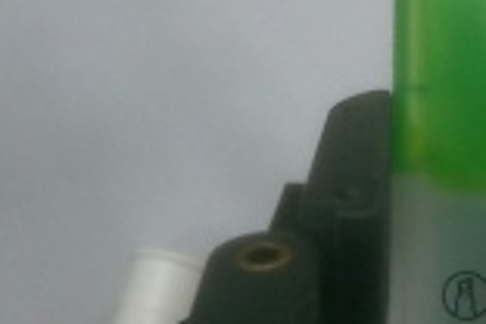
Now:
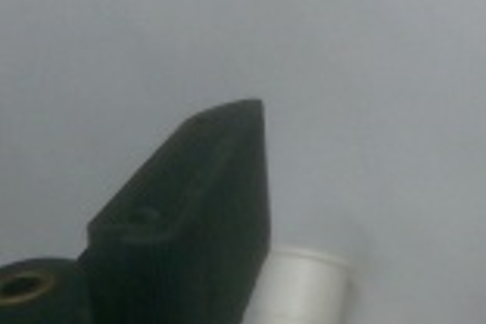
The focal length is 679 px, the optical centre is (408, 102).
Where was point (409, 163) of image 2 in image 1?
[276, 182]
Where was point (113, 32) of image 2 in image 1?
[31, 71]
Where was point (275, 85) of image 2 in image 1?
[168, 116]
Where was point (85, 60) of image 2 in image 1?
[3, 96]
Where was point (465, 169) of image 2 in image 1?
hidden
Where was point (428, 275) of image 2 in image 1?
hidden
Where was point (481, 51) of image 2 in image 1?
[348, 85]
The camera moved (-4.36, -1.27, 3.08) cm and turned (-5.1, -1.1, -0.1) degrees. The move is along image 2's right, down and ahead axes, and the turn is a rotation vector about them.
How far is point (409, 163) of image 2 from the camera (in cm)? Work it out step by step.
Same point in image 1: (276, 182)
Lens distortion: small
Corrected for the turn = (276, 182) rotated by (5.1, 1.1, 0.1) degrees = (290, 121)
Disparity in x = 290 - 409 = -119 px
Pixels from centre = 290 - 408 = -118 px
Depth = (focal length × move right - pixels from centre × move ahead) / disparity = (679 × (-4.36) - (-118) × 3.08) / (-119) = (-2960.44 - (-363.44)) / (-119) = -2597 / (-119) = 21.8 cm
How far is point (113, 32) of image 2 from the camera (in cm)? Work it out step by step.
Same point in image 1: (31, 71)
Lens distortion: small
Corrected for the turn = (31, 71) rotated by (5.1, 1.1, 0.1) degrees = (45, 10)
Disparity in x = 45 - 113 = -68 px
Pixels from centre = 45 - 408 = -363 px
Depth = (focal length × move right - pixels from centre × move ahead) / disparity = (679 × (-4.36) - (-363) × 3.08) / (-68) = (-2960.44 - (-1118.04)) / (-68) = -1842.4 / (-68) = 27.1 cm
